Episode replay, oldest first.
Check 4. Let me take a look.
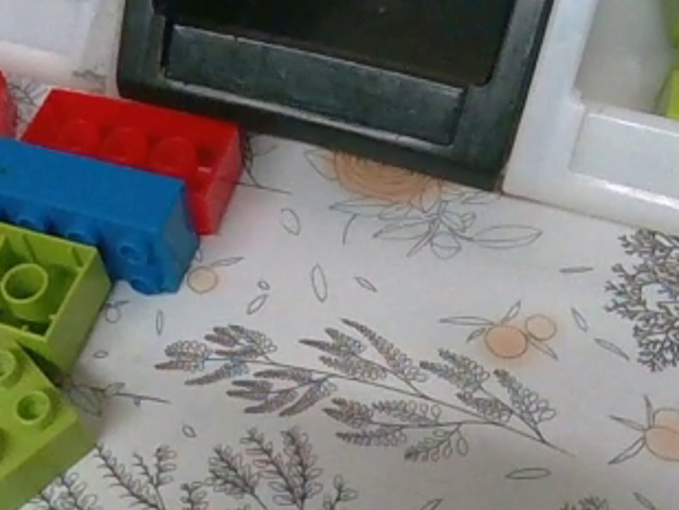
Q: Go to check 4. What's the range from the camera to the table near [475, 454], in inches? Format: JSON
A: {"estimate_in": 8.9}
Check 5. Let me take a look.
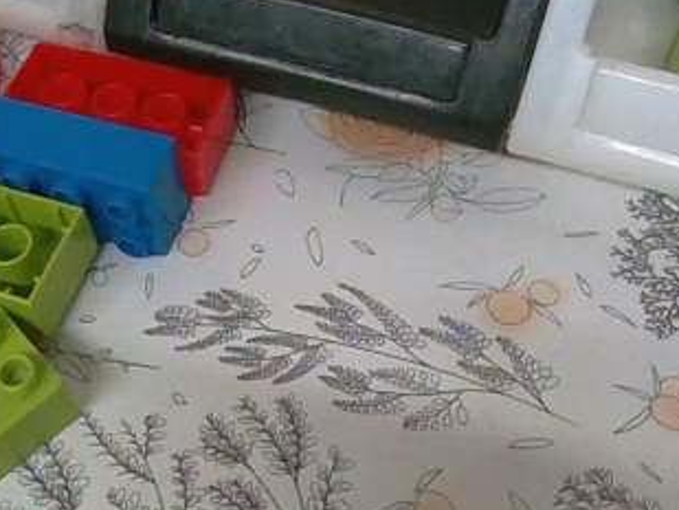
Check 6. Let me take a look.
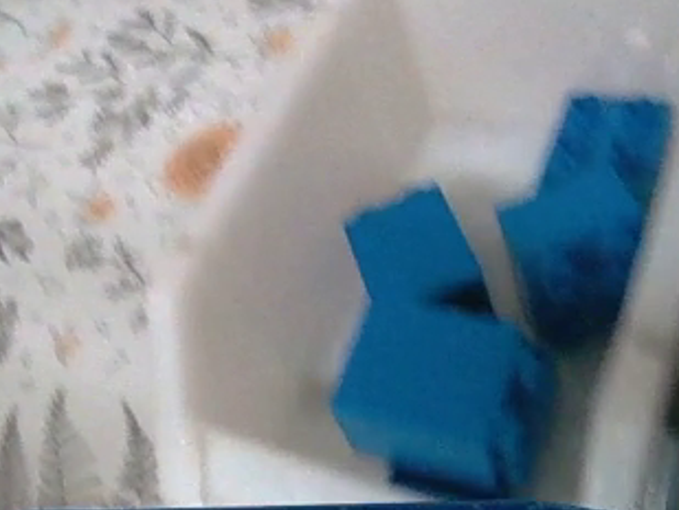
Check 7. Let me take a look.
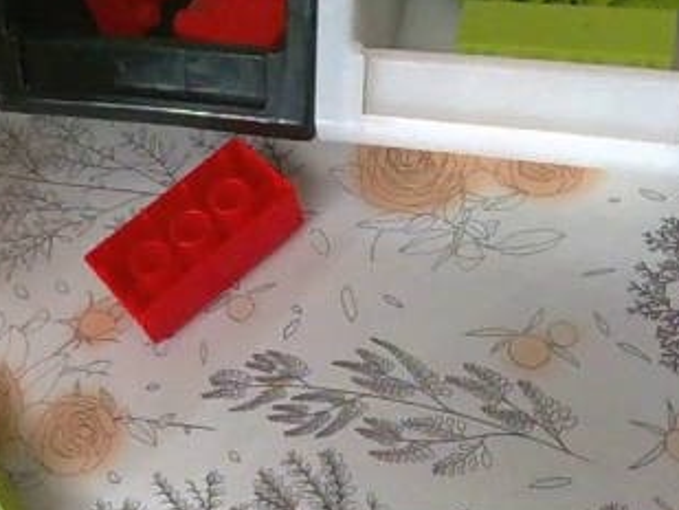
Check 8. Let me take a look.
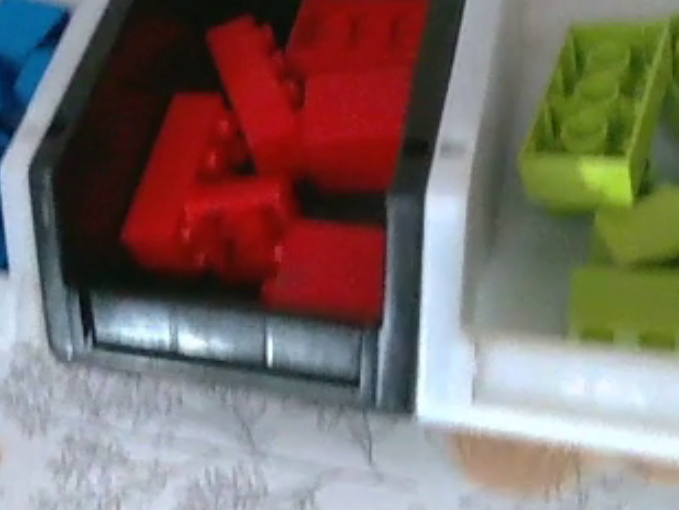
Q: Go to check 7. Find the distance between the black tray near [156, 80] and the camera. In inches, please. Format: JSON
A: {"estimate_in": 11.0}
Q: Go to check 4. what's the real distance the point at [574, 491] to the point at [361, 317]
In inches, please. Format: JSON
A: {"estimate_in": 2.9}
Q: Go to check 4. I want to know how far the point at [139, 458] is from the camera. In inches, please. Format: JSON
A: {"estimate_in": 8.8}
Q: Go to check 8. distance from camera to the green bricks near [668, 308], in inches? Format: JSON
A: {"estimate_in": 9.6}
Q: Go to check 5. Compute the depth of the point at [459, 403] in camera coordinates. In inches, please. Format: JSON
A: {"estimate_in": 8.7}
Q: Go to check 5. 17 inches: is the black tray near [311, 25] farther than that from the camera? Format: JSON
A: {"estimate": false}
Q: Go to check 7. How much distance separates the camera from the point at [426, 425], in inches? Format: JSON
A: {"estimate_in": 9.8}
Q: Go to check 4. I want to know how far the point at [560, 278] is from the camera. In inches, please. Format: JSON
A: {"estimate_in": 10.1}
